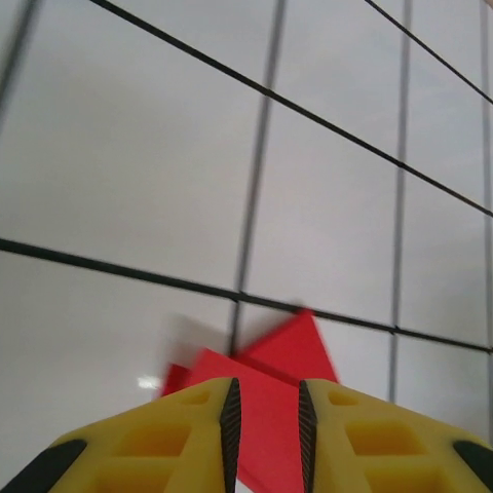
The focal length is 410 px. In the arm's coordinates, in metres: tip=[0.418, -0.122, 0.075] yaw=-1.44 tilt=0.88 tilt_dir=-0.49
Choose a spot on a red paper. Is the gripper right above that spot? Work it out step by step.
Red paper: at (288, 355)
Spot straight below the gripper: (162, 374)
Offset right in the picture ≈ 0.053 m
Offset up in the picture ≈ 0.006 m
Picture right, in the arm's axes = (cos(yaw), sin(yaw)) = (cos(-1.44), sin(-1.44)) = (0.130, -0.991)
Picture up, in the arm's axes = (-sin(yaw), cos(yaw)) = (0.991, 0.130)
Move = offset right * picture right + offset up * picture up = 0.053 * (0.130, -0.991) + 0.006 * (0.991, 0.130) = (0.013, -0.052) m
New position = tip + move = (0.418, -0.122) + (0.013, -0.052) = (0.431, -0.174) m
Distance to move = sqrt(0.013^2 + (-0.052)^2) = 0.054 m
Lined up (within 0.02 m)? 0.054 >= 0.02, so no
